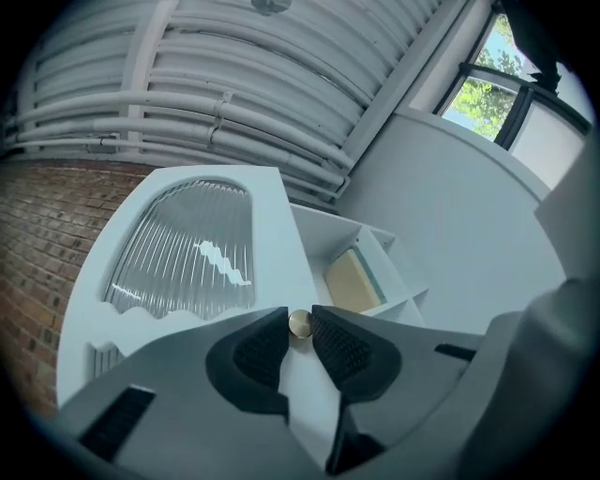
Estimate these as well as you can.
In the real scene, the small brass knob at [300, 323] and pixel [224, 156] are separated by 106.8 centimeters, point to point.
Depth-wise, of pixel [217, 180] and the small brass knob at [300, 323], the nearer is the small brass knob at [300, 323].
The distance separating pixel [282, 168] and pixel [199, 121] is roughly 65.4 centimeters.
Pixel [285, 169] and pixel [217, 180] sit about 92.2 centimeters from each other.
The distance from the camera to pixel [334, 262] comes out to 56.0 centimeters.
Pixel [285, 169] has a depth from the camera of 100.3 centimeters.
